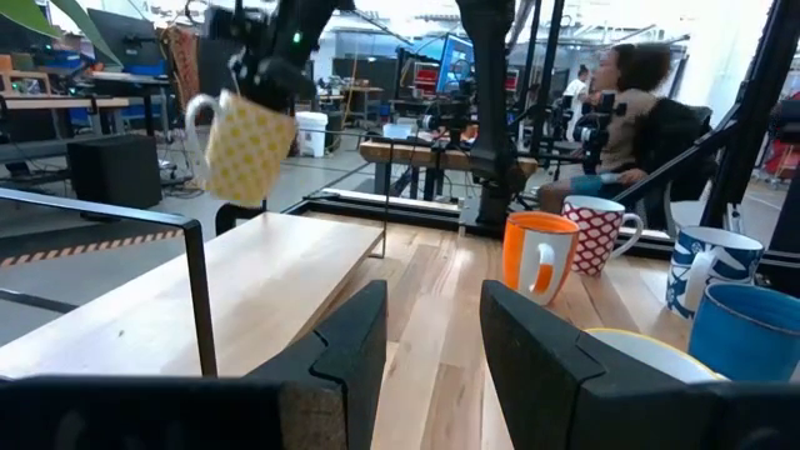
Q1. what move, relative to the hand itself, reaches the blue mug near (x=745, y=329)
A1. 250mm to the right; 120mm down; 165mm forward

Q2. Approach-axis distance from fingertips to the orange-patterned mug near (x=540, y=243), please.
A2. 337mm

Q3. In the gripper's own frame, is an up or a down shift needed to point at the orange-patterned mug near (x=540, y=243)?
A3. down

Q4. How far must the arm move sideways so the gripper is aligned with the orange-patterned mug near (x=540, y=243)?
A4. 148mm to the right

